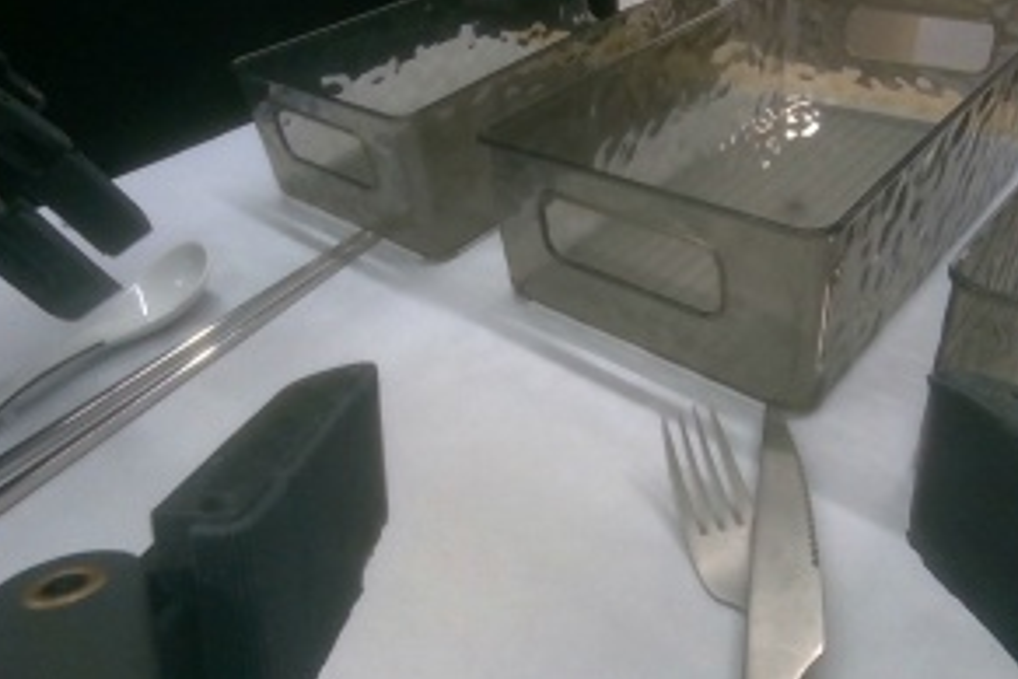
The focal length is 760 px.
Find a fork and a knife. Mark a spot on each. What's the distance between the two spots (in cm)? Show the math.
Fork: pixel (711, 495), depth ≈ 25.0 cm
Knife: pixel (785, 610), depth ≈ 20.7 cm
Gap across the image ≈ 2.7 cm
Depth gap = 25.0 - 20.7 = 4.3 cm
Total distance = √(gap across the image² + depth gap²) = √(2.7² + 4.3²) = 5.1 cm
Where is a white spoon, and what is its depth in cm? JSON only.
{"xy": [155, 299], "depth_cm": 37.8}
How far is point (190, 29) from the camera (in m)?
0.60
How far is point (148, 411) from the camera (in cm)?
31.5
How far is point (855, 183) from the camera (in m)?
0.39
